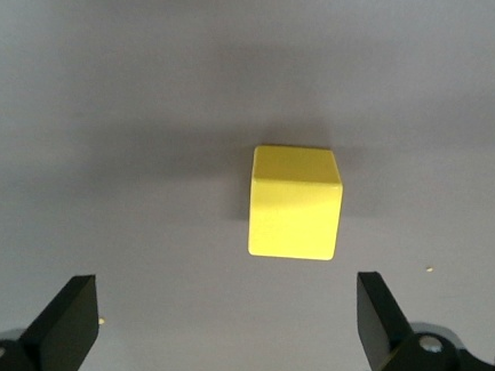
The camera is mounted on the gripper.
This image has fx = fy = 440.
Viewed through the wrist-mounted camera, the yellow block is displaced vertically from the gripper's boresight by 1.8 centimetres up.
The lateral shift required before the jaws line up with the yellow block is 3.3 centimetres right.
